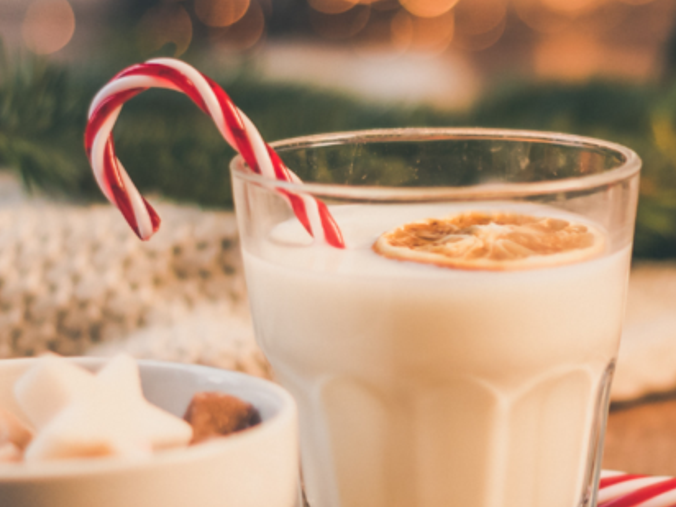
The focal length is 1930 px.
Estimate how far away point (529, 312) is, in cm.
38.4
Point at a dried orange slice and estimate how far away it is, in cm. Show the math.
Location: (493, 242)
Edges: (373, 245), (604, 240)
Size in pixels = √((604 - 373)² + (245 - 240)²) = 231 px
True size ≈ 4.7 cm
Depth = focal length × true size / size in pixels = 1930 × 4.7 / 231 = 39.3 cm
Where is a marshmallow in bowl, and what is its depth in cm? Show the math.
Location: (94, 412)
Edges: (15, 396), (191, 432)
Size in pixels = √((191 - 15)² + (432 - 396)²) = 180 px
True size ≈ 3.2 cm
Depth = focal length × true size / size in pixels = 1930 × 3.2 / 180 = 34.3 cm
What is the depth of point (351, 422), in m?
0.392
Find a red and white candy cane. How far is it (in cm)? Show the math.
Location: (225, 128)
Edges: (94, 105), (343, 240)
Size in pixels = √((343 - 94)² + (240 - 105)²) = 283 px
True size ≈ 5.8 cm
Depth = focal length × true size / size in pixels = 1930 × 5.8 / 283 = 39.6 cm
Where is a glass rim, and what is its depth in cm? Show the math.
Location: (447, 191)
Edges: (230, 168), (640, 164)
Size in pixels = √((640 - 230)² + (168 - 164)²) = 410 px
True size ≈ 7.9 cm
Depth = focal length × true size / size in pixels = 1930 × 7.9 / 410 = 37.2 cm
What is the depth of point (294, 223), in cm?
38.9
